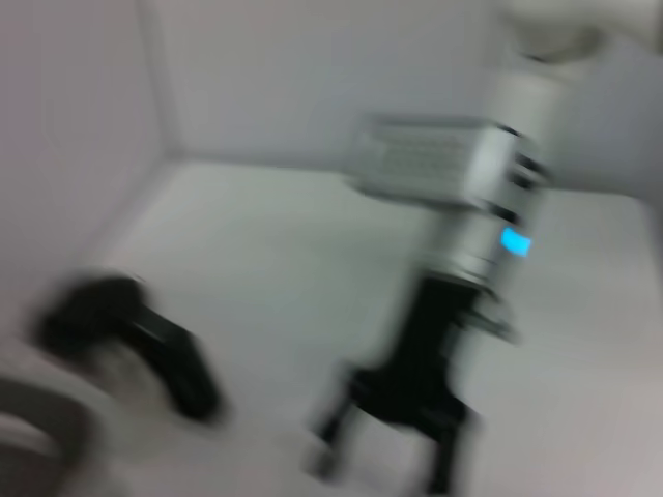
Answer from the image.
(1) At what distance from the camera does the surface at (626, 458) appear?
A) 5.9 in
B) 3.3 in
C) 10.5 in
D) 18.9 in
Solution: D
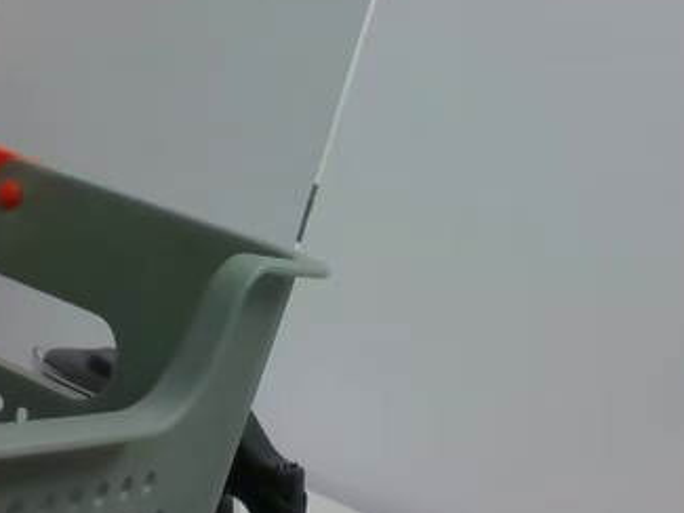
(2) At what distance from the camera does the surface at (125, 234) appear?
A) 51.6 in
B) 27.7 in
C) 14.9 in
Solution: C
